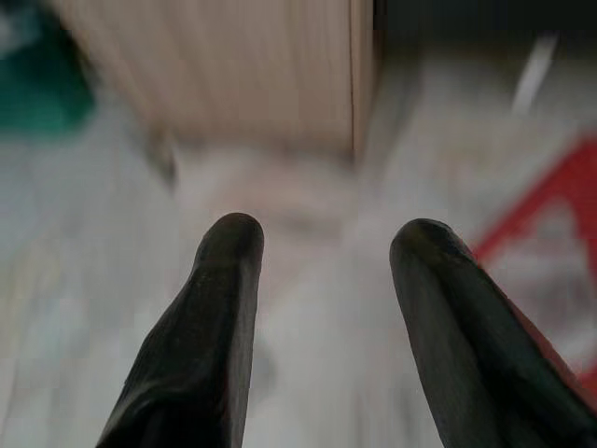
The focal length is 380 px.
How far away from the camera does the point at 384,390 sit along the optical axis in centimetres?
67.8

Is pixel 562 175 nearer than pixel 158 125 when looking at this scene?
Yes

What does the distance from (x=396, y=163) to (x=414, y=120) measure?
152mm

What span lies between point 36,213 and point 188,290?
44.71 inches

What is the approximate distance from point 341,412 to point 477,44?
0.775 metres

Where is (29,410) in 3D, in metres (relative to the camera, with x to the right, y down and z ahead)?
(-0.552, 0.378, 0.762)

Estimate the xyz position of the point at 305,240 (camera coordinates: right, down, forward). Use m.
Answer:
(0.009, 0.037, 0.844)

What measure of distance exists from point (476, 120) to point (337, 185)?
0.398 metres

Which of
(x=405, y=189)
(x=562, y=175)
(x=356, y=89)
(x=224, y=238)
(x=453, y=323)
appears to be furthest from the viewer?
(x=405, y=189)

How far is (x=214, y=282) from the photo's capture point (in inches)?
2.73

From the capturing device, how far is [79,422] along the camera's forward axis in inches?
29.02

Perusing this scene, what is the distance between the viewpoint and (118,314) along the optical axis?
0.823m

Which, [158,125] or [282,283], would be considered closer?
[282,283]

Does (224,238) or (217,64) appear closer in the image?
(224,238)

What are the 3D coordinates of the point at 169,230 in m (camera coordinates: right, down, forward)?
(-0.316, 0.015, 0.901)

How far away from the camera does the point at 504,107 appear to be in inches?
37.77

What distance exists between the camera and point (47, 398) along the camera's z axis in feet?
2.519

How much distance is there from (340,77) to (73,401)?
2.736ft

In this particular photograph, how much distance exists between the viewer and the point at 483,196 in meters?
0.835

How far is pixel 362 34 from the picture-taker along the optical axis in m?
0.669

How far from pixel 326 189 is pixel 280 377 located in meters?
0.432

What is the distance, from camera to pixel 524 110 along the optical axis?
94.7cm

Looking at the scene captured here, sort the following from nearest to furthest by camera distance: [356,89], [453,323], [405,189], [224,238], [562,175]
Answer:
1. [453,323]
2. [224,238]
3. [562,175]
4. [356,89]
5. [405,189]
